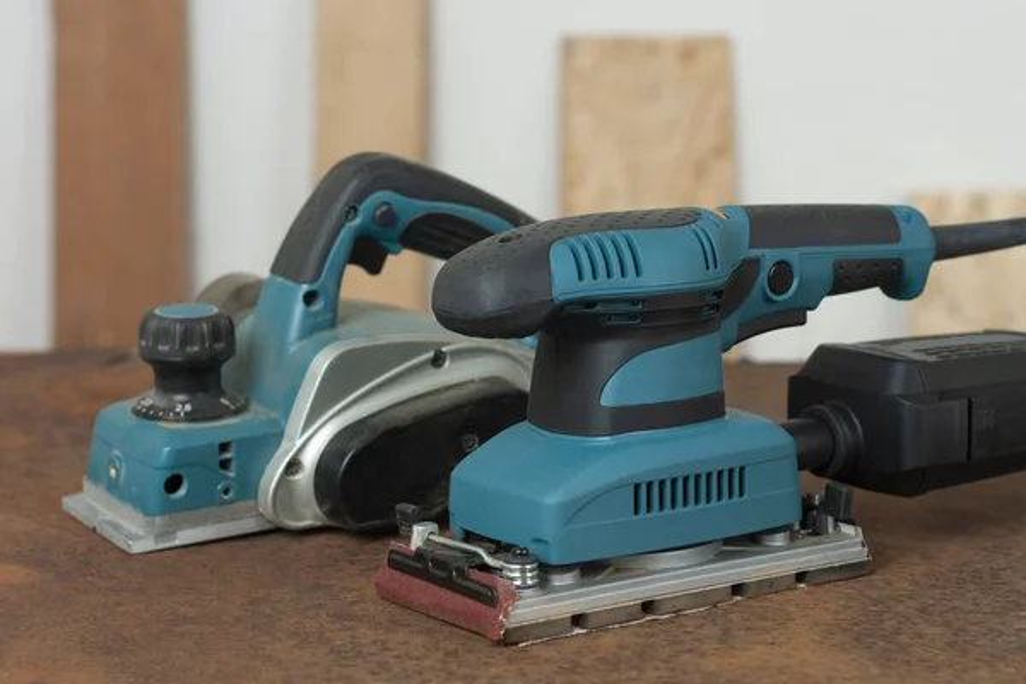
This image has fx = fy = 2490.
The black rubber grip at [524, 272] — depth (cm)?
95.5
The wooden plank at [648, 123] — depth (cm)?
174.1
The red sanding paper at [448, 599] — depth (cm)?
97.9
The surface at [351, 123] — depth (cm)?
173.2
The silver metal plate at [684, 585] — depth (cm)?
98.9
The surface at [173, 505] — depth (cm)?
109.3
